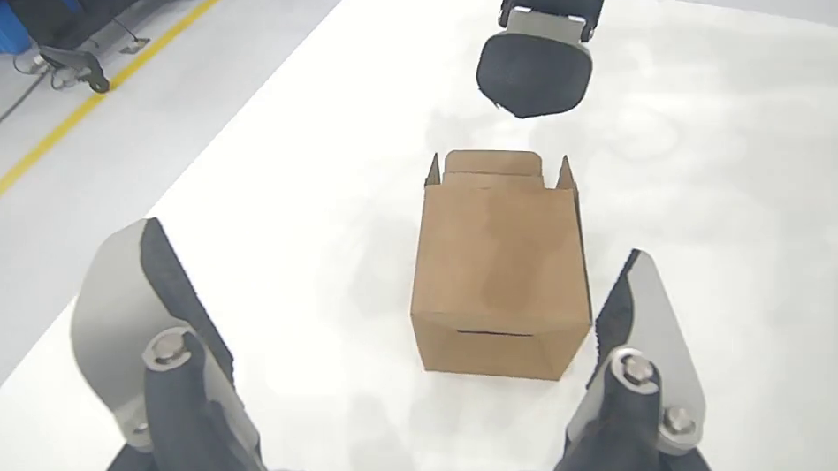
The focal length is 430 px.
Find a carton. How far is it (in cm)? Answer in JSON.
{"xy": [500, 273], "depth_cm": 20.5}
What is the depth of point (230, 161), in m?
0.393
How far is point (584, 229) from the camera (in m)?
0.311
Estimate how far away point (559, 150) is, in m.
0.358
